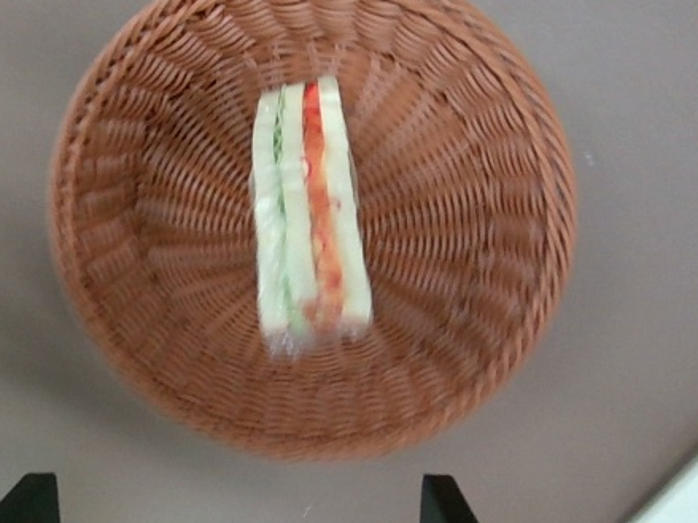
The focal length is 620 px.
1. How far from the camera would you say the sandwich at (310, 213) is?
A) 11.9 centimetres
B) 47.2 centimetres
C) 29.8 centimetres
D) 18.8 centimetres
C
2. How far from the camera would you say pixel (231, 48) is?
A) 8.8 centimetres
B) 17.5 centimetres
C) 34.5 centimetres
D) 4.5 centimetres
C
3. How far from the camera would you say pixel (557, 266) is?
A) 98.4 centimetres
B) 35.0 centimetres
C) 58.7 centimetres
B
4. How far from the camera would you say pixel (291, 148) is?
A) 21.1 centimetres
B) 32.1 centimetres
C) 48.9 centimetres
B
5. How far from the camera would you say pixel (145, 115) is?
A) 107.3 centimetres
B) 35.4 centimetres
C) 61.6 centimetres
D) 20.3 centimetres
B
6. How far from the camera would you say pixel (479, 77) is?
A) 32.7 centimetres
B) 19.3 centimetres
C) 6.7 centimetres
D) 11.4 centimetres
A
